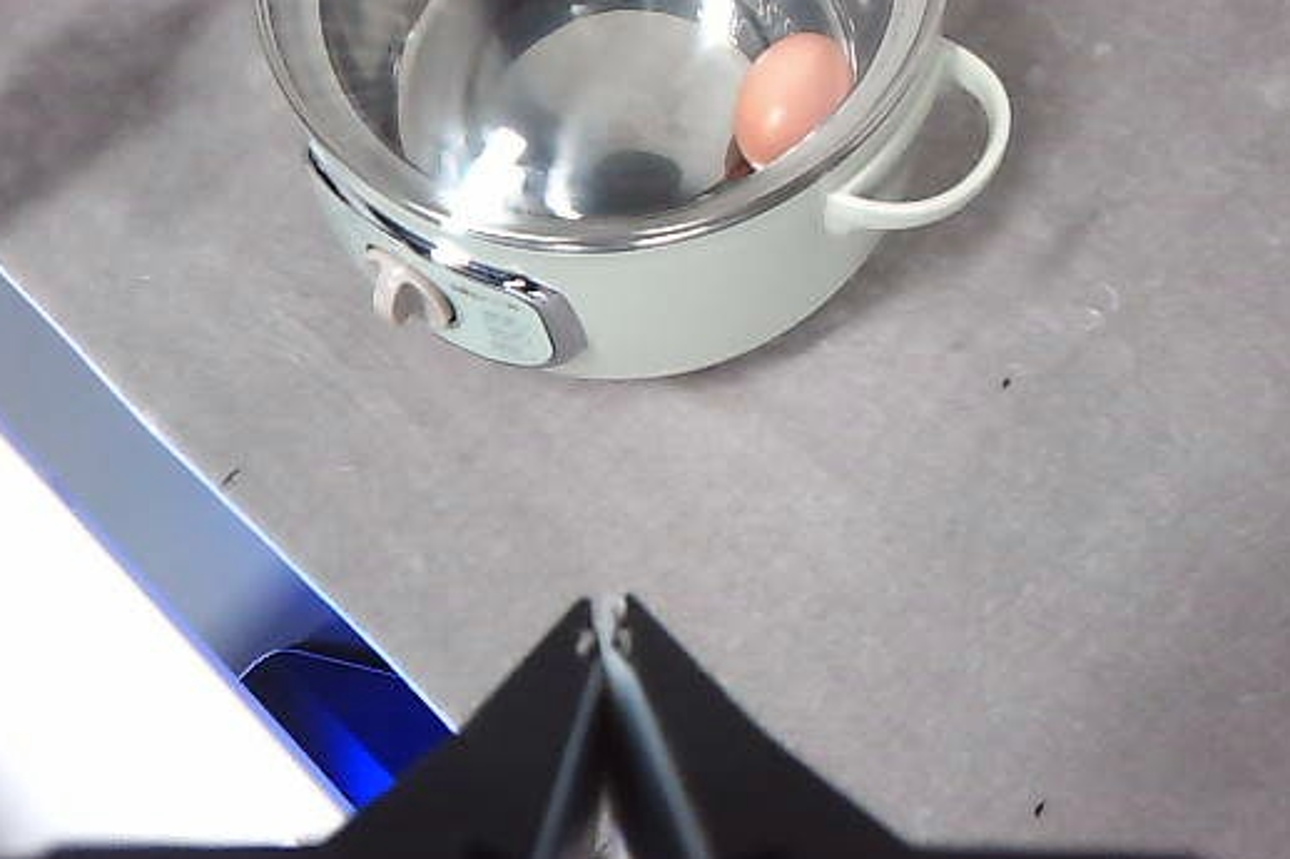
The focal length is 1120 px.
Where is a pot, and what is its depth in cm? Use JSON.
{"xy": [666, 292], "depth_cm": 38.6}
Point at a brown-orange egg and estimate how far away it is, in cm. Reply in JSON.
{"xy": [793, 95], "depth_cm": 43.4}
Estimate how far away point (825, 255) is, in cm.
40.9
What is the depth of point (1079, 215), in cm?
49.0
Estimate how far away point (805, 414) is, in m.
0.474
